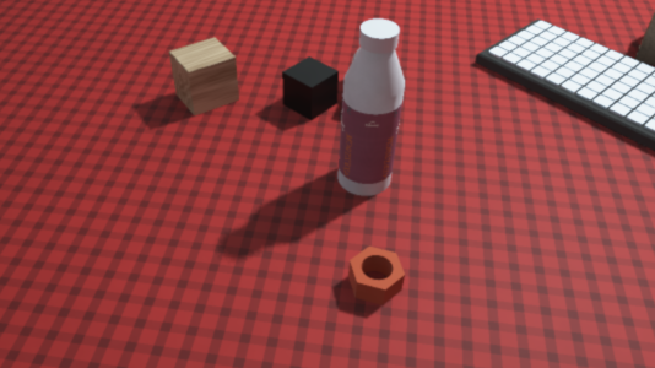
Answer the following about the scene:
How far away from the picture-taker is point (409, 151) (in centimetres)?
60.2

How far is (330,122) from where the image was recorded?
2.077 feet

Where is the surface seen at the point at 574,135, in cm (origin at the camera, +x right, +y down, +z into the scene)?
(25.6, -5.0, 62.9)

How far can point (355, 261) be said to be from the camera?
0.469 metres

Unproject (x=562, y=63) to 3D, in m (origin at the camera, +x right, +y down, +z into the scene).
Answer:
(0.270, -0.138, 0.699)

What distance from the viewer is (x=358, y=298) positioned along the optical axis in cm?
46.8

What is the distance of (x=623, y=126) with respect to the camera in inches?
24.59

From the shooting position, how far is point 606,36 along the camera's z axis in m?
0.782

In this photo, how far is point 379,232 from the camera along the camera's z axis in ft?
1.708

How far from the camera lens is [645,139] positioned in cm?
61.3

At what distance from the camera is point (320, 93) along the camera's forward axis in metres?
0.623
